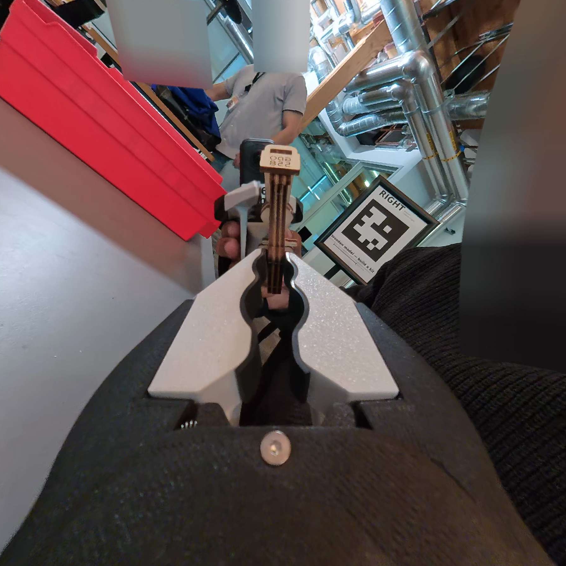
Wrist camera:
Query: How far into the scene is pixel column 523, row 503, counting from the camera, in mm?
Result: I'd estimate 155 millimetres.
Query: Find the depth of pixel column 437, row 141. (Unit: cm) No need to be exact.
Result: That's 241 centimetres.
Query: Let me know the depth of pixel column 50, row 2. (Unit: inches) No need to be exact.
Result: Somewhere near 92 inches.
